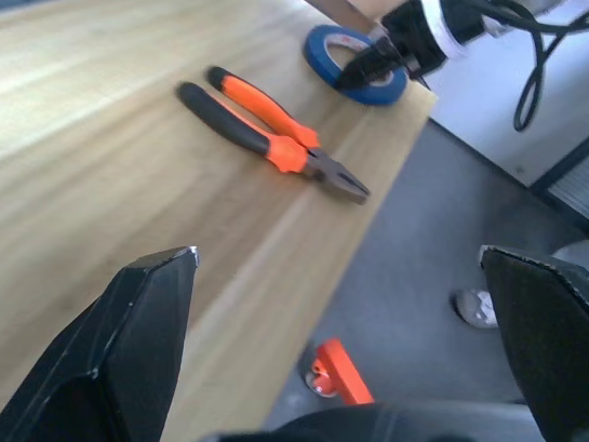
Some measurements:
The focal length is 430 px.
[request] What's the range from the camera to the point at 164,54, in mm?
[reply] 337 millimeters
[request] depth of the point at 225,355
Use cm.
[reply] 21.2 centimeters
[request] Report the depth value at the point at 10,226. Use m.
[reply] 0.207 meters
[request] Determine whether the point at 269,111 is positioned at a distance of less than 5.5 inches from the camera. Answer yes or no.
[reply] no
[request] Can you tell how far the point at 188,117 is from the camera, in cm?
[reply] 30.4 centimeters
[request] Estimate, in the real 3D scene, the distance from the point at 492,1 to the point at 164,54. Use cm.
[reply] 24.7 centimeters
